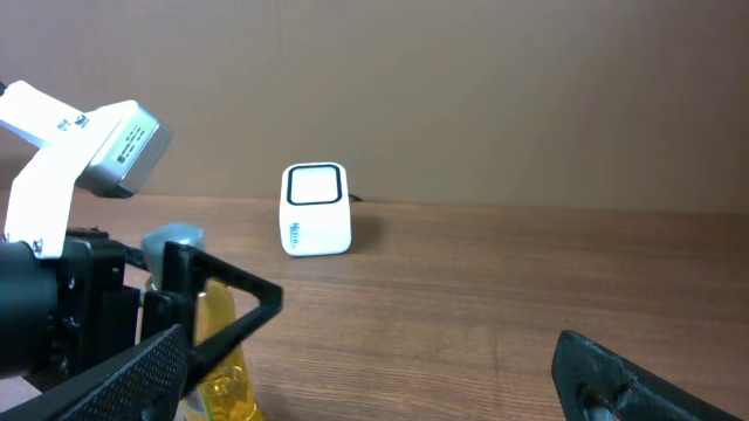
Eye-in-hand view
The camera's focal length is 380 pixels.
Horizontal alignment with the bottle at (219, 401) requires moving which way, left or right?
left
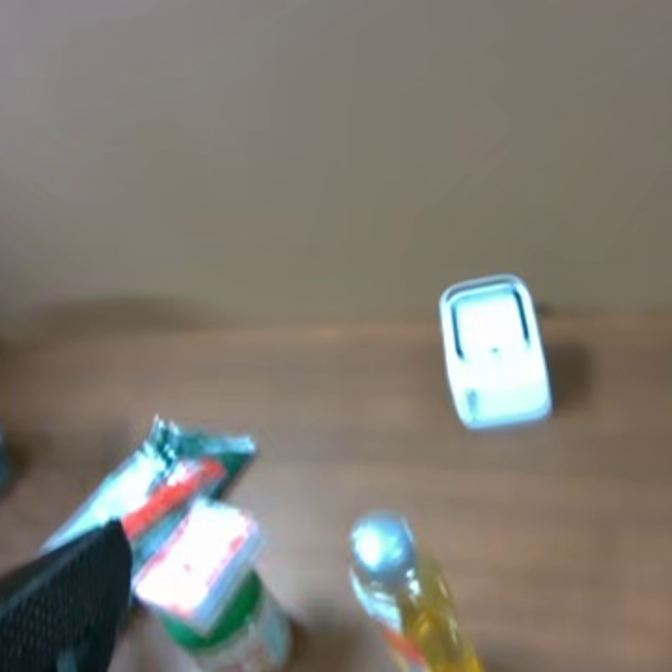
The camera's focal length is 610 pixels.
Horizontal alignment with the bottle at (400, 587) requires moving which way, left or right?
left
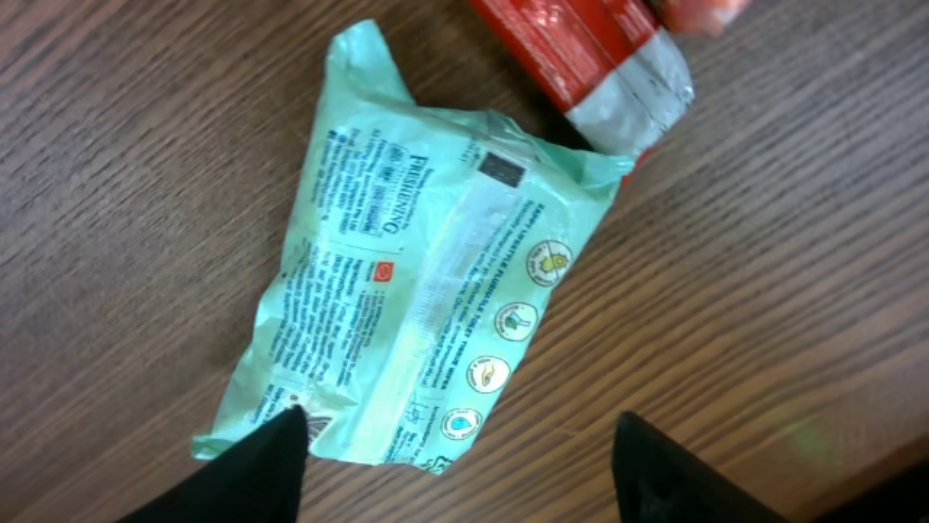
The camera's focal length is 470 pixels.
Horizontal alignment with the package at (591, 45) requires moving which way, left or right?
right
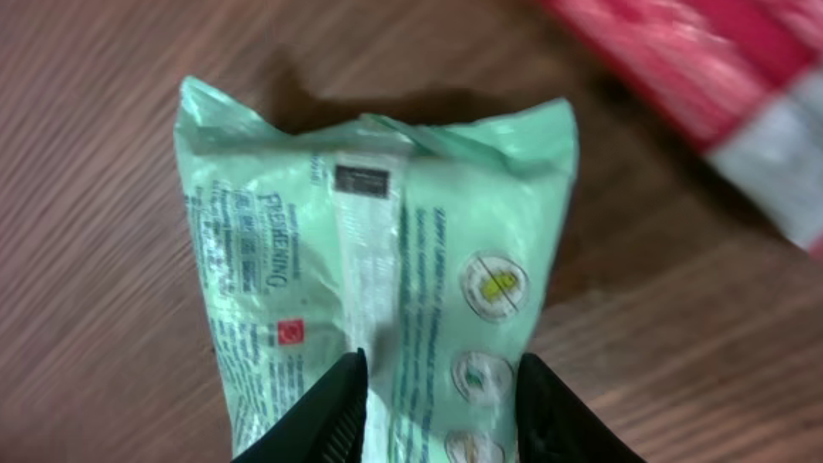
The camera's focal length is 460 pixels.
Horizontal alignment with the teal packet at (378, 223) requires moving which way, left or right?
left
